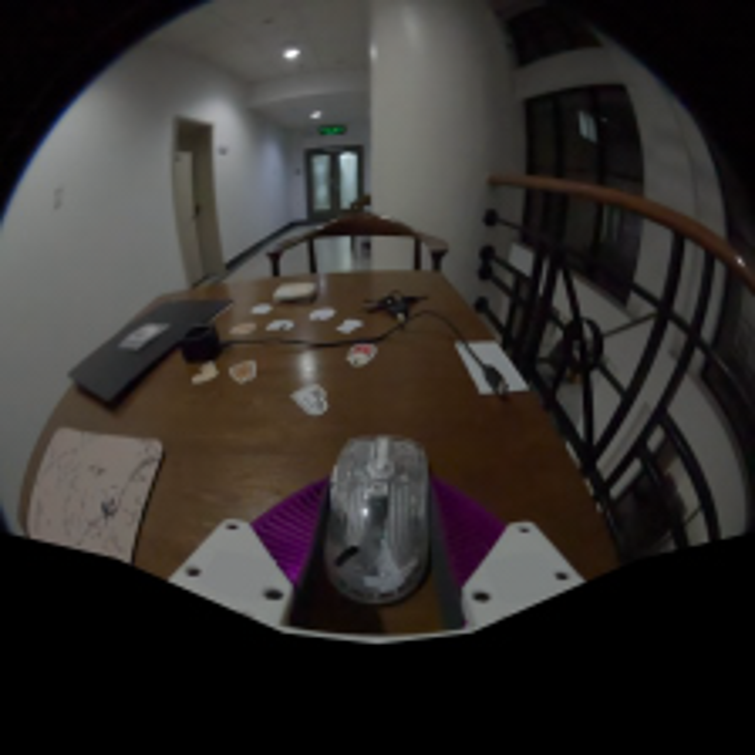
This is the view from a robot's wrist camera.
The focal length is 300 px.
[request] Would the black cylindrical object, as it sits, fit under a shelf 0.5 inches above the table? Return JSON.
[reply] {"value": false}
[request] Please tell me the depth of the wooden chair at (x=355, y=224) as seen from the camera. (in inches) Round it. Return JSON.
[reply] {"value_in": 46}
